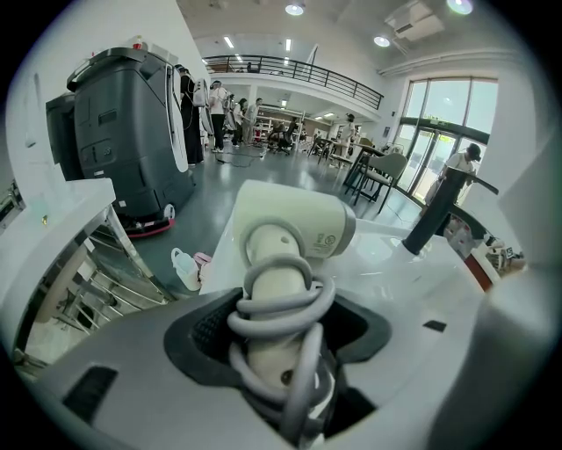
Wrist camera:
Pixel (260,173) or pixel (229,197): which one is nearer the camera?
pixel (229,197)
Estimate the distance between the camera and pixel (354,181). Roughly is fine.
roughly 7 feet
Tell me if pixel (194,144) is beyond 11 feet from the camera. (yes/no)
no
Which object lies further away from the lens, pixel (181,214) or pixel (224,174)?
pixel (224,174)
